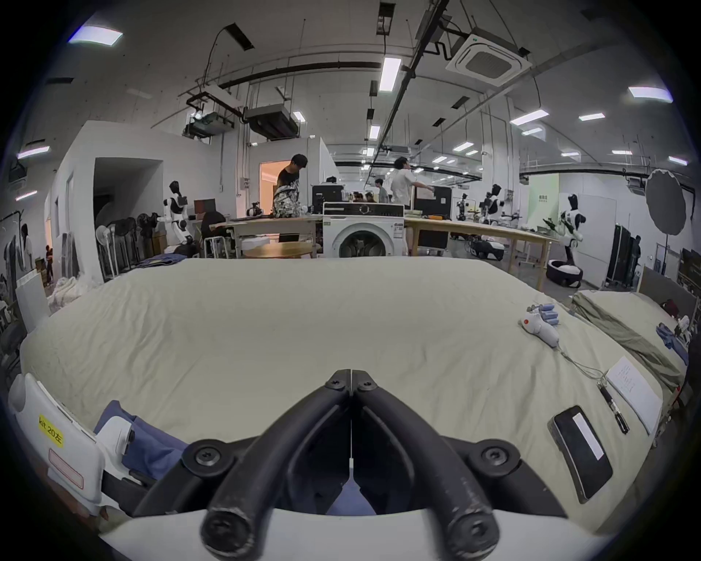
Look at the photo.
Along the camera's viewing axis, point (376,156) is 7.27 m out.
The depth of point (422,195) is 3.24 m.
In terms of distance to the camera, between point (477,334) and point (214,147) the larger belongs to point (214,147).
